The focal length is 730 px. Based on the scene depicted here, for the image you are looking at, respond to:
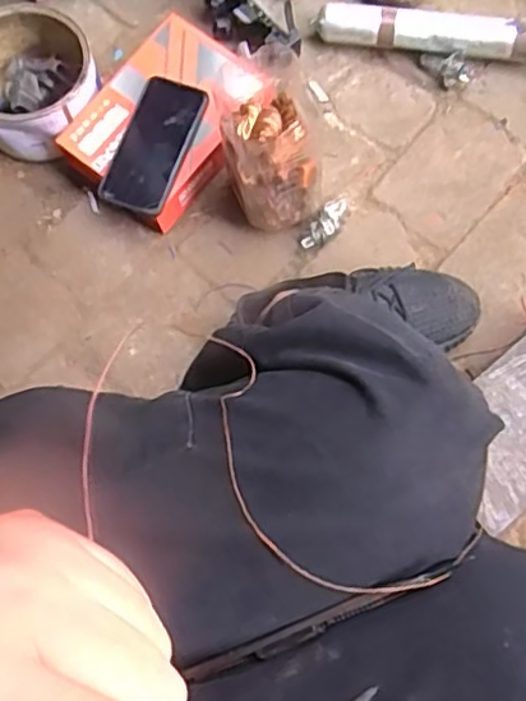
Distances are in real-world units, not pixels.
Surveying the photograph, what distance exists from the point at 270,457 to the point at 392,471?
5.1 centimetres

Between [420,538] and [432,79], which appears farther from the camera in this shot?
[432,79]

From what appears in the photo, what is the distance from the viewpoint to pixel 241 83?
725mm

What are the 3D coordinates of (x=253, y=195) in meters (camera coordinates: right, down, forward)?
(-0.010, -0.159, 0.743)

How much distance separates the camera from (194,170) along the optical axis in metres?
0.790

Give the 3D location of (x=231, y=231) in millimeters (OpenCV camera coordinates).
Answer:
(-36, -136, 828)

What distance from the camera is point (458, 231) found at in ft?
2.669

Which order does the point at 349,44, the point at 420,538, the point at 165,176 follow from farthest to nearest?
the point at 349,44 → the point at 165,176 → the point at 420,538

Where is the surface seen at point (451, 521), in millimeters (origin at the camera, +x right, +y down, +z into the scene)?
(79, 72, 311)

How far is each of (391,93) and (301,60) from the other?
12.1cm

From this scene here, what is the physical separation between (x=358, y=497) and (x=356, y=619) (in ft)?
0.199

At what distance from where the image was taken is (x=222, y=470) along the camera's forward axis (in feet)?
1.029

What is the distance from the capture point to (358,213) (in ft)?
2.702

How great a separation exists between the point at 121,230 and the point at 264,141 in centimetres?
22.9

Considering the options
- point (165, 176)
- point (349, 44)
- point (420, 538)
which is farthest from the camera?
point (349, 44)

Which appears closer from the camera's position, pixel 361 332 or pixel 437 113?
pixel 361 332

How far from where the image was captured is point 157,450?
12.94 inches

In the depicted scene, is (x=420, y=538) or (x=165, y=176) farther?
(x=165, y=176)

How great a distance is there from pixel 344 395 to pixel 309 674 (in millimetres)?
117

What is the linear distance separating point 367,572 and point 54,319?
577mm

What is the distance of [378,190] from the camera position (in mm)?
832

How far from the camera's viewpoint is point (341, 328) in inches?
13.21

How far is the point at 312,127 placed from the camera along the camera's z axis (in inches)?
28.21
